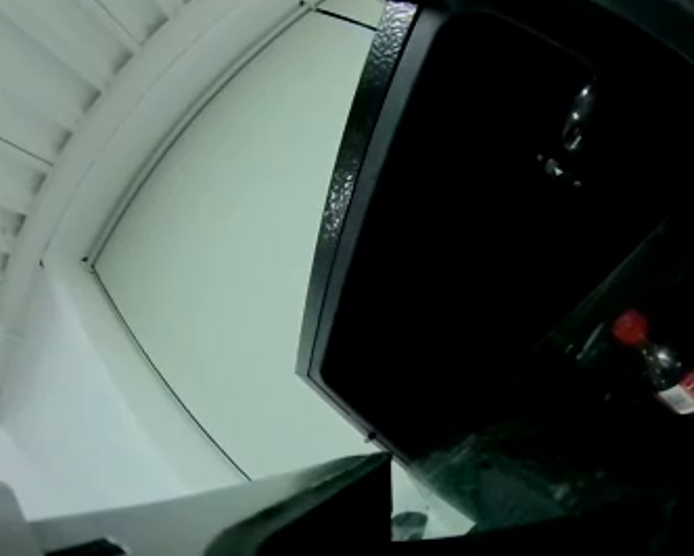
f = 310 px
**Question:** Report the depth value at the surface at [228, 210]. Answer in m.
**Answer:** 1.25 m

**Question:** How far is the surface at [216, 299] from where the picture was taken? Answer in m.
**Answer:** 1.19 m

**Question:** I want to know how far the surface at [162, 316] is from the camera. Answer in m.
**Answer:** 1.27 m

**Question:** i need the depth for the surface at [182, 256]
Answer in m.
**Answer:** 1.29 m

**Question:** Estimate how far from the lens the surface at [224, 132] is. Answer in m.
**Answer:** 1.36 m

